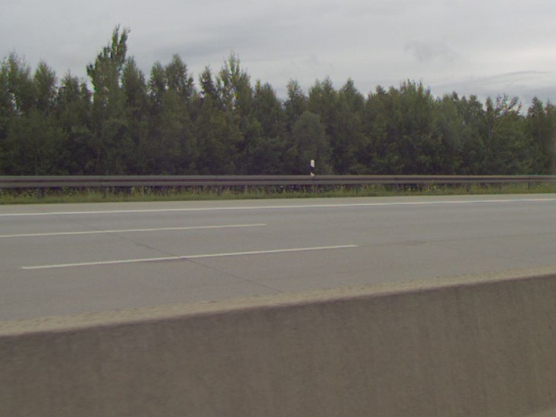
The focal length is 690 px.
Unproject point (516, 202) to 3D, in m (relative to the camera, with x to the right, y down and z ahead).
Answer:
(7.59, -0.22, 22.60)

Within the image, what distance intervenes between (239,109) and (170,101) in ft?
38.7

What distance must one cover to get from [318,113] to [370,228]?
54607 mm

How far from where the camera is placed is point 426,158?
7365 centimetres

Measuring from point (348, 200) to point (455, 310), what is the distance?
18511 millimetres

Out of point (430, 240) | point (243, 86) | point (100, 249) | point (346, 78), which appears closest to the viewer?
point (100, 249)

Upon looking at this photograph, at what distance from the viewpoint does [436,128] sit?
72.8m

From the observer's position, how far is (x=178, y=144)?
58483 mm

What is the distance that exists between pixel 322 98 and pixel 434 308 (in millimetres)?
67037

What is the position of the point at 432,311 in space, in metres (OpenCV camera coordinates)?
(0.66, 0.42, 3.05)

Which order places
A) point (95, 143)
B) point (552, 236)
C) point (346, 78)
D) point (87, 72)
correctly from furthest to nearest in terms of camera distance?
point (346, 78) → point (87, 72) → point (95, 143) → point (552, 236)

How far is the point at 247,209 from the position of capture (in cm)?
1783

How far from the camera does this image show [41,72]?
2262 inches

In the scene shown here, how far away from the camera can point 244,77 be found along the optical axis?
231ft

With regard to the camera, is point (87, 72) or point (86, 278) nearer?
point (86, 278)

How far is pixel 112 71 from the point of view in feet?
182

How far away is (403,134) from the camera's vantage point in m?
71.0

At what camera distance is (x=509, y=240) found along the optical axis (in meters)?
13.1

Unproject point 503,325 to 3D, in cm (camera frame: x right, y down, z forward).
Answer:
(104, 51, 330)

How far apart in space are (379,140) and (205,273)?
6312cm

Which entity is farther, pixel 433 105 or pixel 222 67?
pixel 433 105

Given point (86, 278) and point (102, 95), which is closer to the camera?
point (86, 278)

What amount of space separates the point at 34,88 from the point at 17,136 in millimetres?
4472
